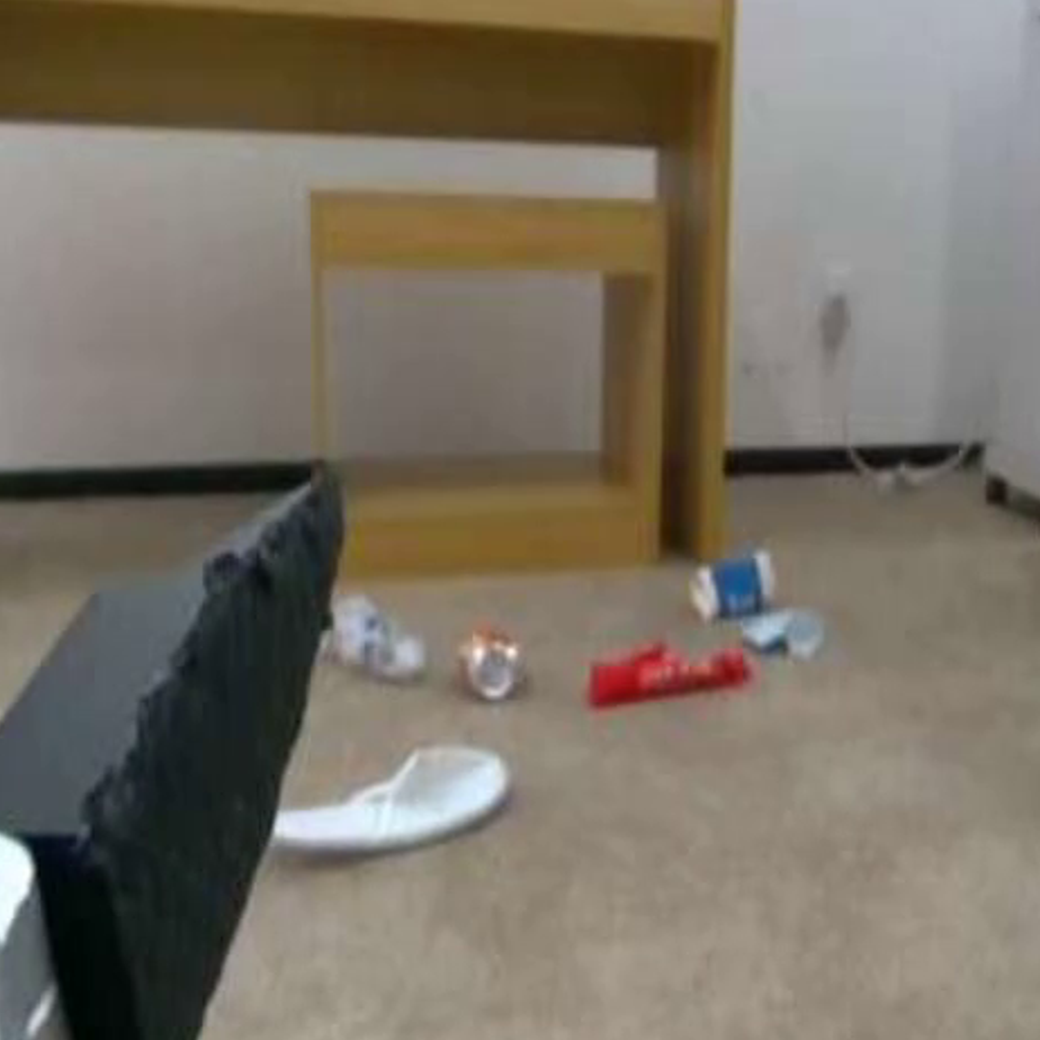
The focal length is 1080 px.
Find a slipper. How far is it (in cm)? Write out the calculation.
Pixel: (444, 791)
Opposite edges: (291, 850), (504, 764)
Size in the image = sqrt((504 - 291)^2 + (850 - 764)^2) = 230 px
Actual size ≈ 22.5 cm
Depth = focal length * actual size / size in the image = 1080 * 22.5 / 230 = 105.7 cm
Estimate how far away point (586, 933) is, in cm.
94.6
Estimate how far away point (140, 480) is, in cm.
219.4
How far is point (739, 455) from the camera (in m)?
2.535
